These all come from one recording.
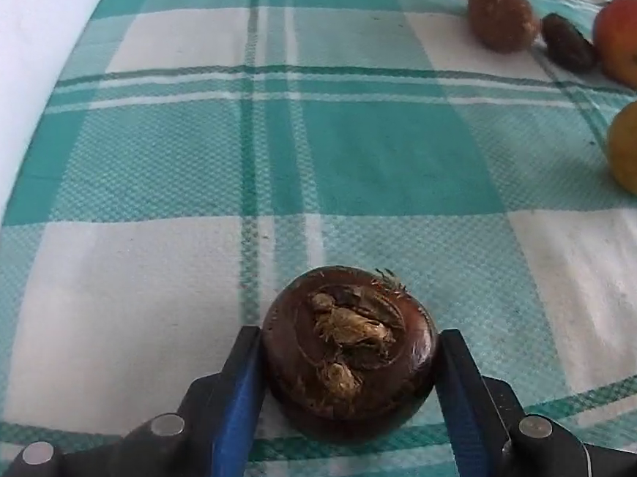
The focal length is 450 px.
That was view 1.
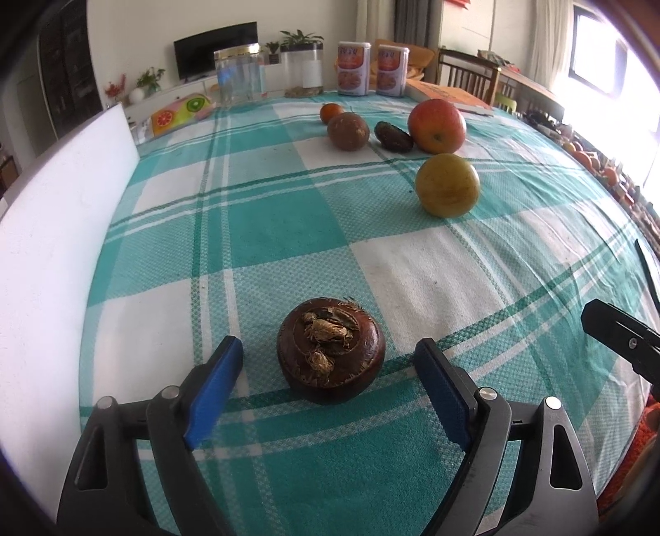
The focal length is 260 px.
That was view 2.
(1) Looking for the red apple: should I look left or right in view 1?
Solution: right
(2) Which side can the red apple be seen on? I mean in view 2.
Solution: right
